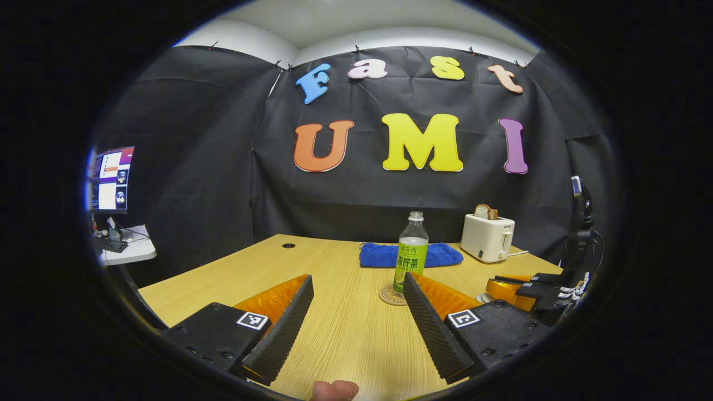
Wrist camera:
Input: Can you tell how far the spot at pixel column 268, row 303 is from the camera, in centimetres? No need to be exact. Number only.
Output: 9
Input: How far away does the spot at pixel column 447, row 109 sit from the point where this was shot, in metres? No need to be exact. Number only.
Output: 0.62
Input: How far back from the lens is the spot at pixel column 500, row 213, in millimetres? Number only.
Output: 600
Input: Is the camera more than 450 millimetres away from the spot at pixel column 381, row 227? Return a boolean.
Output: True
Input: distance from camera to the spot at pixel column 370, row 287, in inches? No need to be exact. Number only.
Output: 14
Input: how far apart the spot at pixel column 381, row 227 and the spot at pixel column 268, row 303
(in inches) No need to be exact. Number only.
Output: 25
